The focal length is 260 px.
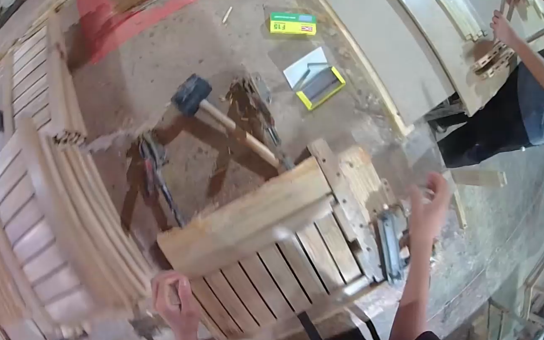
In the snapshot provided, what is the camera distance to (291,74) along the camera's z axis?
592 mm

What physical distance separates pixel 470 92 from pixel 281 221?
0.654 m

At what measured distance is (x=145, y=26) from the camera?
1.949 feet

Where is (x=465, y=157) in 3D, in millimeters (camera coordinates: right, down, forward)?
(930, -33, 975)

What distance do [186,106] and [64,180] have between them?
1.104 feet

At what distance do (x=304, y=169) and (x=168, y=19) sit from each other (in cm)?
56.4

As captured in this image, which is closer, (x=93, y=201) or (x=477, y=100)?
(x=93, y=201)

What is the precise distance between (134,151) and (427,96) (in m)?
0.811

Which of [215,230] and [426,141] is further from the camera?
[426,141]

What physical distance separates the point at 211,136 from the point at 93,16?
60.0 centimetres

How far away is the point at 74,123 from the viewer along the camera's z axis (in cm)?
54.5

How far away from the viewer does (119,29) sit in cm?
58.8

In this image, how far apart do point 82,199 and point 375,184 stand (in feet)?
2.283

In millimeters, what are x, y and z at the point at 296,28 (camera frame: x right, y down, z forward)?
(68, -367, 596)

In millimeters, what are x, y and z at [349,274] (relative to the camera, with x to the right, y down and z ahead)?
(203, 278, 615)

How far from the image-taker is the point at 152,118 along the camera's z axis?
0.602m

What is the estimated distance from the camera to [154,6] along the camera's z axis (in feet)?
1.951

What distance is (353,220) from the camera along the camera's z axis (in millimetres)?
598

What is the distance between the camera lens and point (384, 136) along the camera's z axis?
633 millimetres

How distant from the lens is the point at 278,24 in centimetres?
59.4
